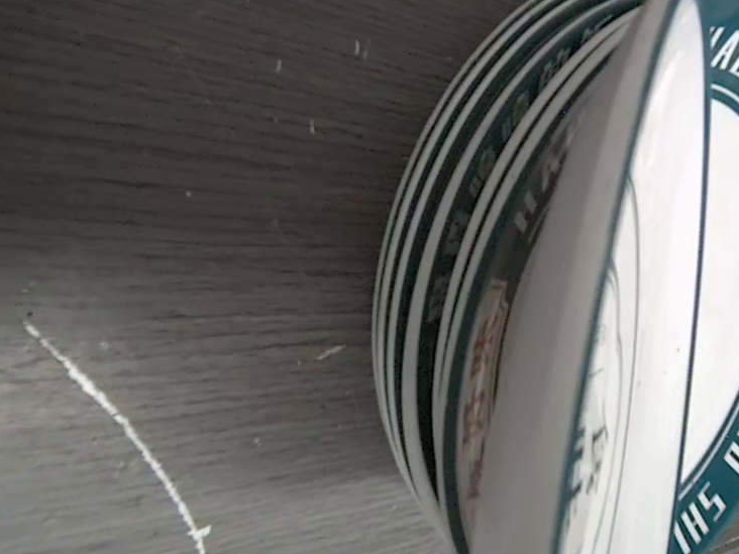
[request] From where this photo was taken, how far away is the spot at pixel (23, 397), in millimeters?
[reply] 159 mm
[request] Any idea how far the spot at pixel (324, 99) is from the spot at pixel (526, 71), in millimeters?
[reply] 51 mm
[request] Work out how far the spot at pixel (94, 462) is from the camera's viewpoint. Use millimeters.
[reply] 171 mm
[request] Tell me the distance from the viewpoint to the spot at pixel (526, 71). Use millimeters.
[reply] 157 mm
